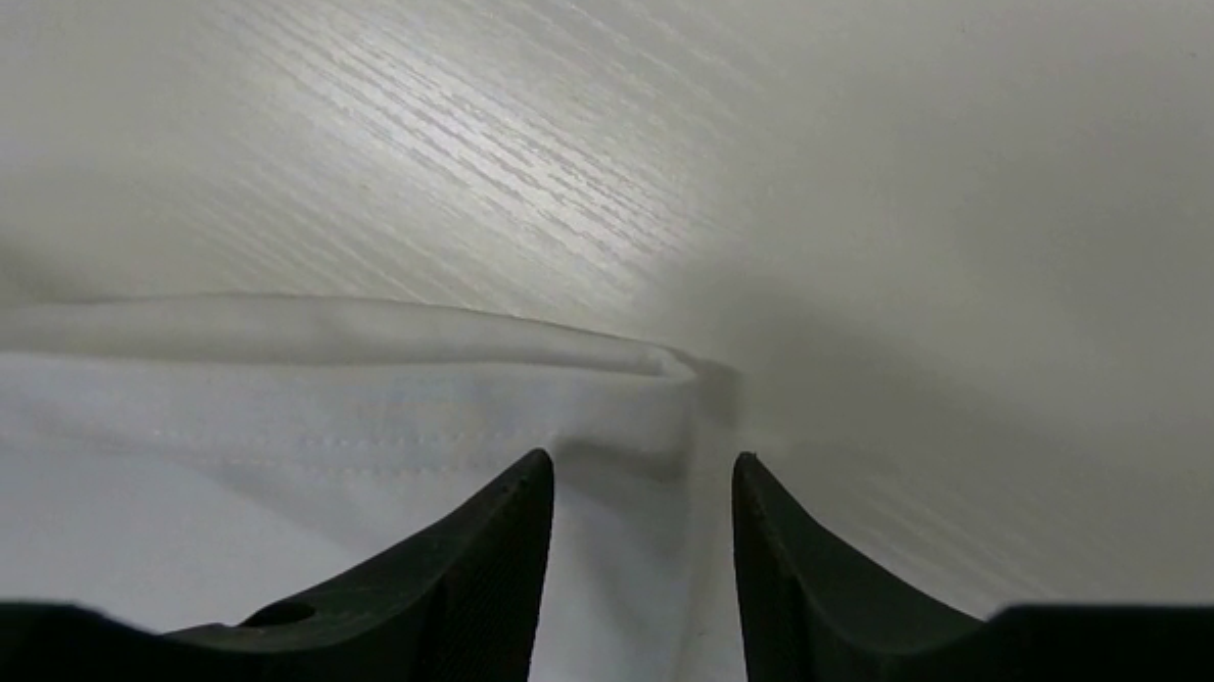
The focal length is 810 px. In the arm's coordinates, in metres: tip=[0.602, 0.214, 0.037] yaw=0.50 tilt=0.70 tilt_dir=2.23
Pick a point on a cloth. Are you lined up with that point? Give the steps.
Cloth: at (211, 452)
Spot straight below the gripper: (651, 448)
Gap right in the picture ≈ -0.098 m
Gap up in the picture ≈ -0.004 m
Picture right, in the arm's axes = (cos(yaw), sin(yaw)) = (cos(0.50), sin(0.50)) = (0.878, 0.479)
Picture up, in the arm's axes = (-sin(yaw), cos(yaw)) = (-0.479, 0.878)
Move = gap right × picture right + gap up × picture up = -0.098 × (0.878, 0.479) + (-0.004) × (-0.479, 0.878) = (-0.084, -0.050) m
Target = tip + move = (0.602, 0.214) + (-0.084, -0.050) = (0.518, 0.164) m
Length of the move = √((-0.084)² + (-0.050)²) = 0.098 m
Lined up (within 0.02 m)? 0.098 ≥ 0.02, so no
